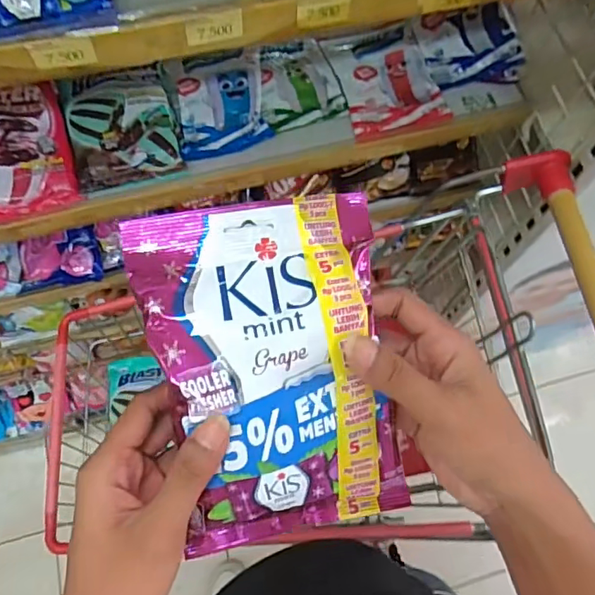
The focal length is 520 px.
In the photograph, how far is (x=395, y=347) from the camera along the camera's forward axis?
313 millimetres

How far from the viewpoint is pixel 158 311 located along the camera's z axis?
0.873 ft

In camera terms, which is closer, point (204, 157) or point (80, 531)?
point (80, 531)

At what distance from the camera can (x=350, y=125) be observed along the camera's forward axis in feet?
2.38

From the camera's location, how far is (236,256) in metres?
0.28

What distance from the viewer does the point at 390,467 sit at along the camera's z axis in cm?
30.9

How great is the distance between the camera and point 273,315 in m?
0.28

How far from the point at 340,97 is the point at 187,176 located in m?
0.24

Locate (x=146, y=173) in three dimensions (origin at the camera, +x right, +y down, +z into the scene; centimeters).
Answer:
(-19.4, -16.0, 67.5)

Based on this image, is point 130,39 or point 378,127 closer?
point 130,39

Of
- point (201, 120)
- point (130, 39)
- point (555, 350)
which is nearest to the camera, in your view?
point (130, 39)

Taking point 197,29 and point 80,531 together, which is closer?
point 80,531

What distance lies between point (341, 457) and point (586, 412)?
1203 mm

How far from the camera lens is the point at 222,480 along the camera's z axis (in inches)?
10.99

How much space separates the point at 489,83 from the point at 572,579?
0.69 m

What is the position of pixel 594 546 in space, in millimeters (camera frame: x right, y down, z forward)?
(152, 128, 269)

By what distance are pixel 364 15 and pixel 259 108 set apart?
0.24 m

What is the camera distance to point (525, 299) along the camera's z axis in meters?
1.05

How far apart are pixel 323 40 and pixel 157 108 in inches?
10.67

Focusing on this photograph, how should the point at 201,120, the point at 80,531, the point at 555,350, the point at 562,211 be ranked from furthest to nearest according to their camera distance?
the point at 555,350, the point at 201,120, the point at 562,211, the point at 80,531

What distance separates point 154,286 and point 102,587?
0.15m

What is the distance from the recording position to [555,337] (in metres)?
1.46

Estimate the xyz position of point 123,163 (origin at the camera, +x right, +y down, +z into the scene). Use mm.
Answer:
(-221, -171, 667)
